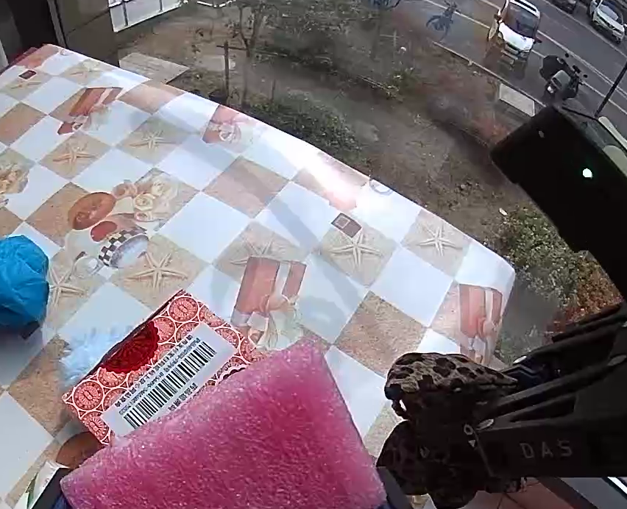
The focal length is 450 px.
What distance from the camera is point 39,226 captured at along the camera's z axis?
386 millimetres

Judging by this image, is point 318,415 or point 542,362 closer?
point 318,415

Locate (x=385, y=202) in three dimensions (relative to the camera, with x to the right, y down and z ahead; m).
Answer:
(0.076, -0.055, 0.469)

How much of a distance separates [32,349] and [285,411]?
31.9 centimetres

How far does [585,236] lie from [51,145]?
0.522 m

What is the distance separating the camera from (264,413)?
0.289ft

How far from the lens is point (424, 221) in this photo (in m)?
0.463

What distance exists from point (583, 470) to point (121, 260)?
0.375 meters

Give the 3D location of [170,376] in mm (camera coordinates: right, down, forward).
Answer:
(-59, 50, 176)

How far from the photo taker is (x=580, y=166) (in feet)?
0.347

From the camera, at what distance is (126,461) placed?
0.269 feet

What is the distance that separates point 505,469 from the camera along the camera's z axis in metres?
0.126

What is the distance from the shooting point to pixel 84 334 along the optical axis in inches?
13.02

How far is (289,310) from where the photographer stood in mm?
377

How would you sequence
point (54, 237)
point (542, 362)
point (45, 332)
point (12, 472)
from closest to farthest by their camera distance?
point (542, 362) < point (12, 472) < point (45, 332) < point (54, 237)

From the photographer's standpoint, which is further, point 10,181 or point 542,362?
point 10,181

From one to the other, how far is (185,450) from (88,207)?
1.268 feet

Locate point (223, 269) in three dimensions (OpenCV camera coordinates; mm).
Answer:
(-78, 13, 389)

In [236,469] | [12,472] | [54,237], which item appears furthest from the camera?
[54,237]

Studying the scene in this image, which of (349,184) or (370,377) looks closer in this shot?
(370,377)

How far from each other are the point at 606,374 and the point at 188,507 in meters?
0.133

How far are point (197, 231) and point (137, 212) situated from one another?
64 millimetres

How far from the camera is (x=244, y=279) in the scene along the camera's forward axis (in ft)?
1.269
